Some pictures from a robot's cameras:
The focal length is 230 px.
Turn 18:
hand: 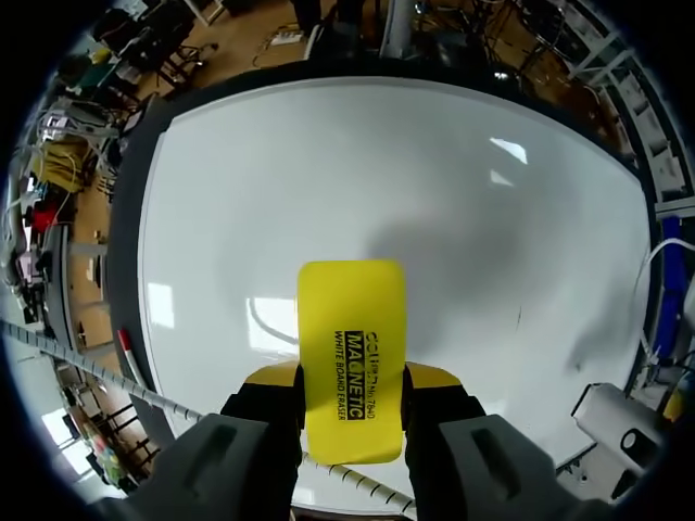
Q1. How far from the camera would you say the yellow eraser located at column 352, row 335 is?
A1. 91 millimeters

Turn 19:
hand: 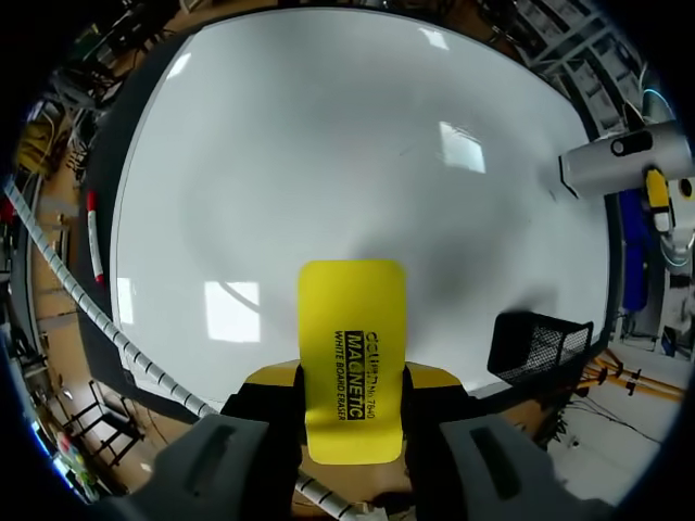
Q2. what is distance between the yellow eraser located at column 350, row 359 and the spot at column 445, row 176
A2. 198 millimeters

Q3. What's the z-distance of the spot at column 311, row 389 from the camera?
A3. 87 millimeters

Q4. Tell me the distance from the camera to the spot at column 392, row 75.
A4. 200 millimeters

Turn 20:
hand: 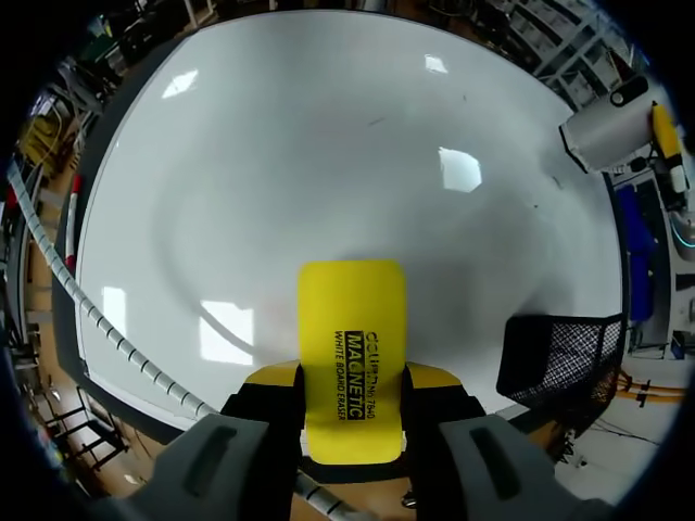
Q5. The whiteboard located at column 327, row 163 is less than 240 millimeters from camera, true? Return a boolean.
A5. true

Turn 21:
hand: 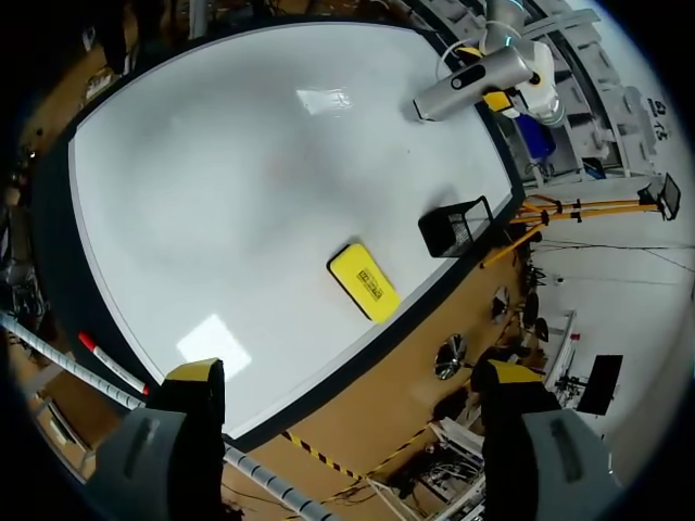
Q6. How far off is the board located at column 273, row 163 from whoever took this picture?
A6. 262 millimeters

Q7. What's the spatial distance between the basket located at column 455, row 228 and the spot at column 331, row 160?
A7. 205 millimeters

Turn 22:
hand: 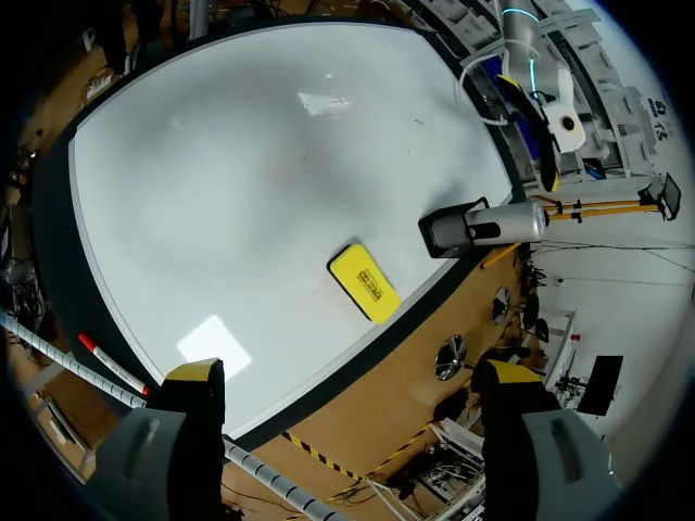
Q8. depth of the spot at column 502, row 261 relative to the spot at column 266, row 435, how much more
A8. 1596 millimeters

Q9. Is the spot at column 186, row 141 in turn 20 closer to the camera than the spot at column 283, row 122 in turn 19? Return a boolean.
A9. true

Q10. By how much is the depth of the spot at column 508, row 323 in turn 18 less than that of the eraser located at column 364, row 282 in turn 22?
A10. 118 millimeters

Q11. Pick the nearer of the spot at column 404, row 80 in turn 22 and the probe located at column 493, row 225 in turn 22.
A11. the probe located at column 493, row 225 in turn 22

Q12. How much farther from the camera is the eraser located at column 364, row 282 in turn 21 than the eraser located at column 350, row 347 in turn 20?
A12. 201 millimeters

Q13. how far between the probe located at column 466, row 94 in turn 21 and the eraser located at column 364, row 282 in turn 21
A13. 287 millimeters

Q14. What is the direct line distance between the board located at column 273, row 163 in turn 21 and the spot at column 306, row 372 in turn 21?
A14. 284 millimeters

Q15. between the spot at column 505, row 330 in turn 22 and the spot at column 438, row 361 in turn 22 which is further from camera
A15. the spot at column 505, row 330 in turn 22

